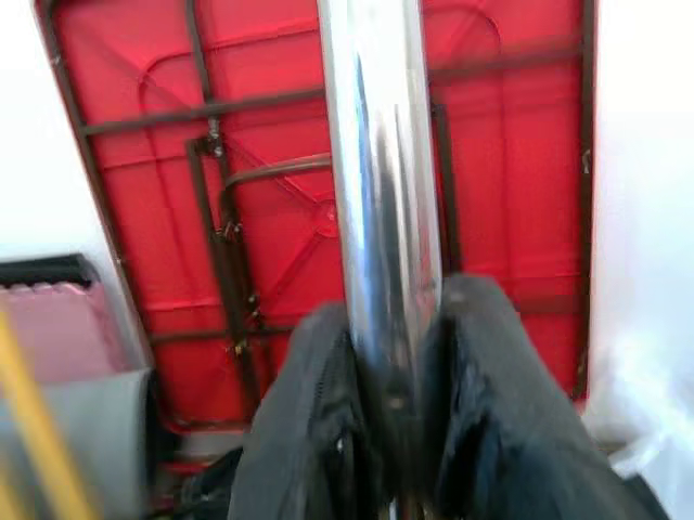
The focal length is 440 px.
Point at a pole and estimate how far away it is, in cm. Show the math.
Pixel: (376, 94)
Opposite edges: (341, 248), (438, 239)
Size in the image = √((438 - 341)² + (248 - 239)²) = 97 px
Real size ≈ 1.6 cm
Distance from the camera = focal length · real size / size in the image = 440 · 1.6 / 97 = 7.3 cm
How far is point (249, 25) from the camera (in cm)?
72.9
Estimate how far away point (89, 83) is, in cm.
80.1
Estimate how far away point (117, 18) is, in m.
0.76
